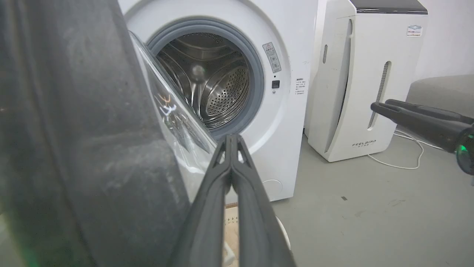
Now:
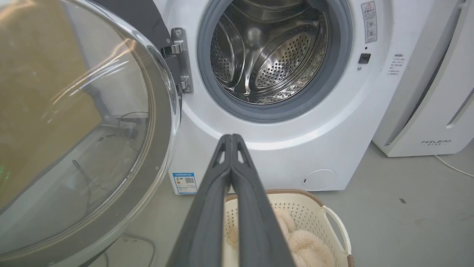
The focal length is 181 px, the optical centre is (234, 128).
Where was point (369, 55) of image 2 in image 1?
[278, 81]
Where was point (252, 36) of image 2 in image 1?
[196, 72]
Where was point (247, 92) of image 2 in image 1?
[201, 120]
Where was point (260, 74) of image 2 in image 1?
[209, 103]
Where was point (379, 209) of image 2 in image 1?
[324, 208]
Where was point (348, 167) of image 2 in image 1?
[289, 175]
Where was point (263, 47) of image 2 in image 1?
[207, 80]
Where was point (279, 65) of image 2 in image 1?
[224, 94]
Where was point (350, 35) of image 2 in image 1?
[259, 68]
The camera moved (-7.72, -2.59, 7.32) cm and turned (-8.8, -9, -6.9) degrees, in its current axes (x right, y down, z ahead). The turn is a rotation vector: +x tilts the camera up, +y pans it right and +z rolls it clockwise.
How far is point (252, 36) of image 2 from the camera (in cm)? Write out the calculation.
Match in image 1: (196, 72)
Lens distortion: small
Without the rotation = (196, 72) rotated by (8.8, 9, 6.9) degrees = (232, 38)
Shift in x = 232 - 252 = -20 px
Pixels from centre = 232 - 234 = -2 px
Depth = (focal length * move right - pixels from centre * move ahead) / shift = (181 * (-7.72) - (-2) * 7.32) / (-20) = (-1397.32 - (-14.64)) / (-20) = -1382.68 / (-20) = 69.1 cm
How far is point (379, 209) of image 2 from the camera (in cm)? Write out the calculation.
Match in image 1: (324, 208)
Lens distortion: too large to triangulate
Depth by eye ≈ 59.9 cm
